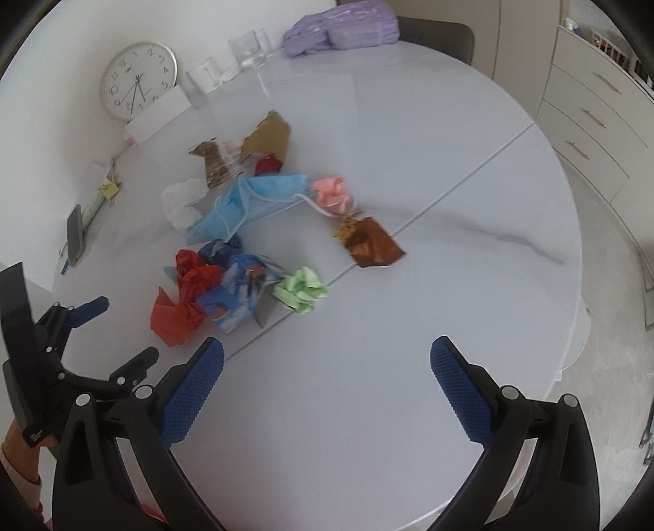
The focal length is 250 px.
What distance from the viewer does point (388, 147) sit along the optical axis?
29.8 cm

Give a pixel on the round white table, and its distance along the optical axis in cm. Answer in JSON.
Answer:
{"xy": [429, 172], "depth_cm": 27.0}

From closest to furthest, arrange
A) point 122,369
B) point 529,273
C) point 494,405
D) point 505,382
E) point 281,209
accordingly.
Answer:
point 494,405
point 122,369
point 505,382
point 529,273
point 281,209

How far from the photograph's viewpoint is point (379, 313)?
0.220 meters

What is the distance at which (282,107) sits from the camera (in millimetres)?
395

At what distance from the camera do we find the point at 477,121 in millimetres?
295

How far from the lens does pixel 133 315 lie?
0.280m

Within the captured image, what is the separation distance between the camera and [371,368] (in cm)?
20.2

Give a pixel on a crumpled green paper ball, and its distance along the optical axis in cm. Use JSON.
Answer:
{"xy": [301, 290], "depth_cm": 22.1}

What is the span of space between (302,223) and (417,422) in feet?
0.755

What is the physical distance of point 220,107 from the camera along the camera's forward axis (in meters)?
0.467

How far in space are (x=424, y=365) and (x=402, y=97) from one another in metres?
0.408

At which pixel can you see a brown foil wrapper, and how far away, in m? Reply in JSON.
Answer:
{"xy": [374, 243], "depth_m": 0.230}

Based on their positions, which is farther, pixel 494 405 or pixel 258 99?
pixel 258 99

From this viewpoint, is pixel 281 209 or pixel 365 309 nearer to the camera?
pixel 365 309

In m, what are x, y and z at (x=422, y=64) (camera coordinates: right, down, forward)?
(0.217, -0.463, 0.397)

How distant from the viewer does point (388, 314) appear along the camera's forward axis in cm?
21.7

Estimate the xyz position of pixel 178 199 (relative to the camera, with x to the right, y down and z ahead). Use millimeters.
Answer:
(-222, -105, 323)

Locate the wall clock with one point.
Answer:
[138, 80]

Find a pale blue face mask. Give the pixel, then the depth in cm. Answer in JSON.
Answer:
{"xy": [249, 204], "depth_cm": 26.4}

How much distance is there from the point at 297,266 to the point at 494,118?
39.9cm

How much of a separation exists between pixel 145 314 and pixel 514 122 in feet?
2.114
